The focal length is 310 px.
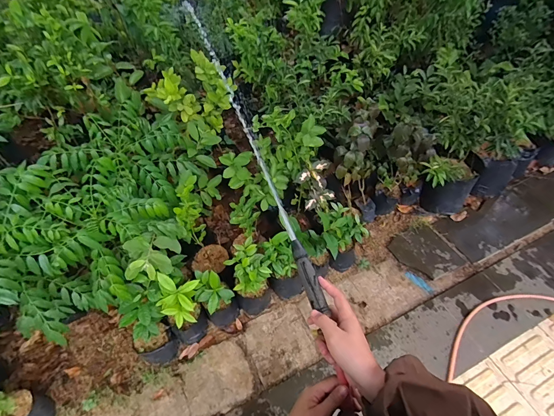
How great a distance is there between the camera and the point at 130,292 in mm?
1230

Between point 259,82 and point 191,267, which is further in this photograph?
point 259,82

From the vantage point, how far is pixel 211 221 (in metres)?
1.977

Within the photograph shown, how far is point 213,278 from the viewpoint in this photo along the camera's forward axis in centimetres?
134.9

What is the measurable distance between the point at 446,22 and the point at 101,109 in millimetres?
2161

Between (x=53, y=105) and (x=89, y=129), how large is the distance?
277 mm

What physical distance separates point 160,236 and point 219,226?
72.8 cm

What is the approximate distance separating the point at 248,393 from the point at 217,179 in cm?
101.0

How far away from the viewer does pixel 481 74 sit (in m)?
2.263

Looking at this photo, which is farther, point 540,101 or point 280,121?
point 540,101

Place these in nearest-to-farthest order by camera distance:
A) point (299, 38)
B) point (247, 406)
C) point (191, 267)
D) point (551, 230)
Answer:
point (247, 406) < point (191, 267) < point (299, 38) < point (551, 230)

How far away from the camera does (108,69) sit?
1.794 meters

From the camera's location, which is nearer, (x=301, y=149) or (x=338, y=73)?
(x=301, y=149)

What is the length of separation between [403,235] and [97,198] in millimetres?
1634

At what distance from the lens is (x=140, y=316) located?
1.255 meters

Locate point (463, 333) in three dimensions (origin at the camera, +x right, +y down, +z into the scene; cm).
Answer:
(90.9, 61.5, 152.8)

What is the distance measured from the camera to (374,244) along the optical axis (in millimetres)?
1847

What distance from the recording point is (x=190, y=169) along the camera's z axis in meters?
1.565

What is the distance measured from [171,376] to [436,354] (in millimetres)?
1205

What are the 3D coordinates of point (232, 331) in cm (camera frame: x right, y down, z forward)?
(-21.8, 60.0, 151.9)

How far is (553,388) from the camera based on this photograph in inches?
55.33

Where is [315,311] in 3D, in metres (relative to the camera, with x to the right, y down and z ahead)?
(0.057, 0.151, 0.457)

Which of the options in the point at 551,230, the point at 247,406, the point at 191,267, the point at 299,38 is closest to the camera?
the point at 247,406
